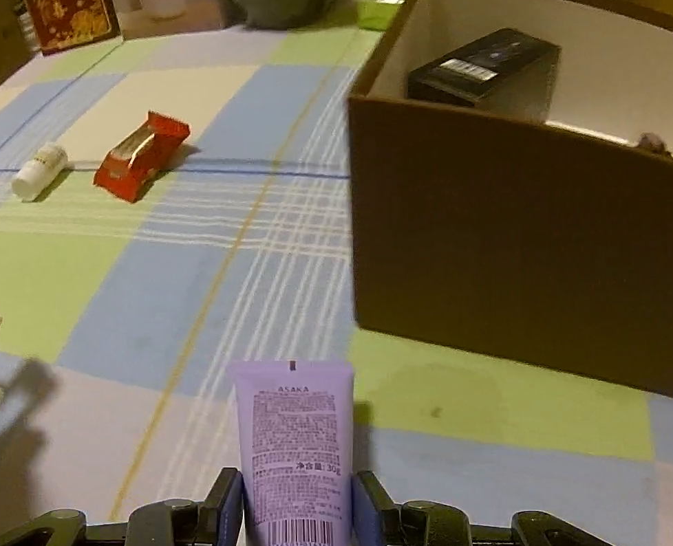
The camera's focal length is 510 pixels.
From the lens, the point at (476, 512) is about 174 mm away.
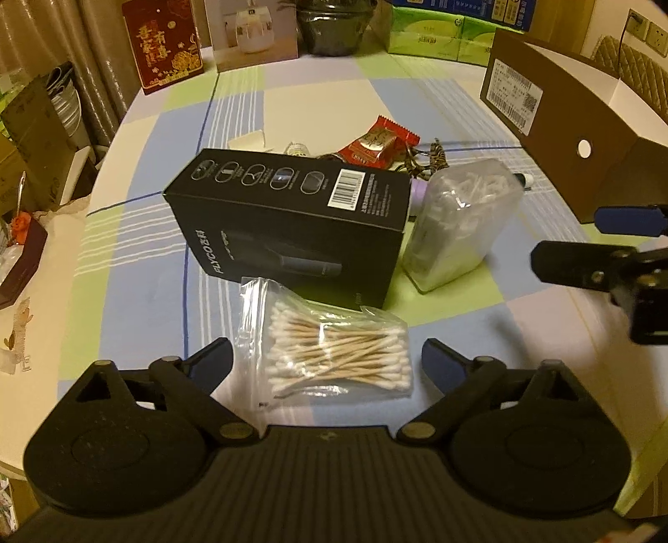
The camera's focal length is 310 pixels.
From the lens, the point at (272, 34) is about 367 mm away.
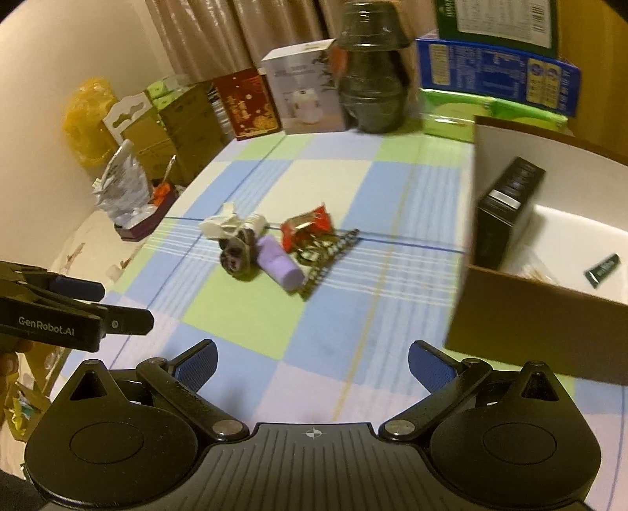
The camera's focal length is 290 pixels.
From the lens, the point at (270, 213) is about 419 mm away.
